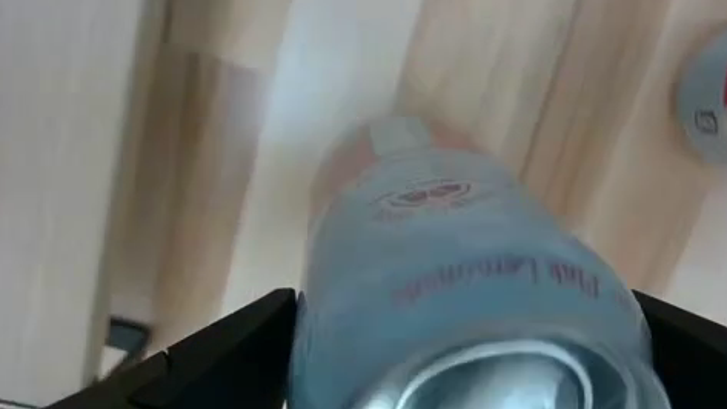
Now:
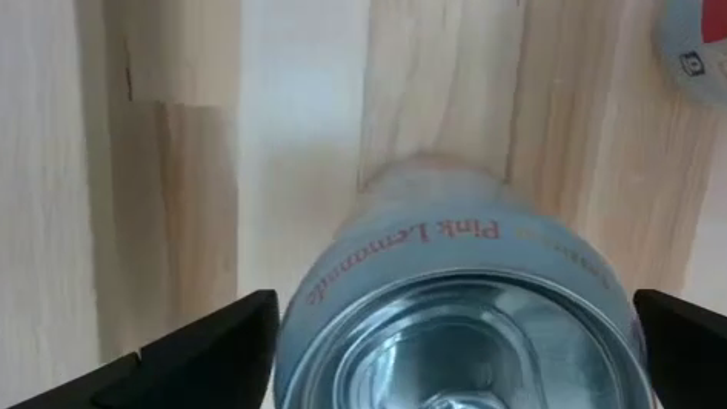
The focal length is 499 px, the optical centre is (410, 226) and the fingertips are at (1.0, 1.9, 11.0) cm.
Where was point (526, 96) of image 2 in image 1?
[549, 117]
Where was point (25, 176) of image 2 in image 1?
[61, 93]
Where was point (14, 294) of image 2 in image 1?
[21, 211]
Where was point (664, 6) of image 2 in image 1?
[688, 66]
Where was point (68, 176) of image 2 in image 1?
[108, 101]
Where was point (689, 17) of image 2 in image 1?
[712, 80]
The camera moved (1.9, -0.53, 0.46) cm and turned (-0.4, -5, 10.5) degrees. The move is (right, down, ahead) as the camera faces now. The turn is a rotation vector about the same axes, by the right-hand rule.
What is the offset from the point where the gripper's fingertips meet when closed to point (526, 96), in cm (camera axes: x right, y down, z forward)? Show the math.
Same point in image 1: (549, 117)
Lens distortion: small
Corrected for the turn = (549, 117) rotated by (0.4, 5, -10.5) degrees = (574, 82)
Shift in x = 574 - 526 = 48 px
Pixels from centre = 574 - 410 = 164 px
Depth = (focal length · move right - pixels from centre · move ahead) / shift = (499 · 1.9 - 164 · 0.46) / 48 = (948.1 - 75.44) / 48 = 872.66 / 48 = 18.2 cm
Right of the camera = (x - centre x) · depth / focal length = (526 - 410) · 18.2 / 499 = 4.2 cm
Down from the camera = (y - centre y) · depth / focal length = (96 - 226) · 18.2 / 499 = -4.7 cm
Offset = (right, down, depth) - fingertips = (4.2, -4.7, 18.2) - (1.0, 1.9, 11.0) = (3.2, -6.6, 7.2) cm
Between the fingers? no
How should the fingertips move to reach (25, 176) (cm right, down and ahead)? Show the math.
Same point in image 1: (61, 93)
Lens distortion: small
Corrected for the turn = (61, 93) rotated by (0.4, 5, -10.5) degrees = (104, 155)
Shift in x = 104 - 25 = 79 px
Pixels from centre = 104 - 410 = -306 px
Depth = (focal length · move right - pixels from centre · move ahead) / shift = (499 · 1.9 - (-306) · 0.46) / 79 = (948.1 - (-140.76)) / 79 = 1088.86 / 79 = 13.8 cm
Right of the camera ≈ -10.8 cm
Down from the camera ≈ -1.4 cm
Offset = (right, down, depth) - fingertips = (-10.8, -1.4, 13.8) - (1.0, 1.9, 11.0) = (-11.8, -3.3, 2.8) cm
Between the fingers? no
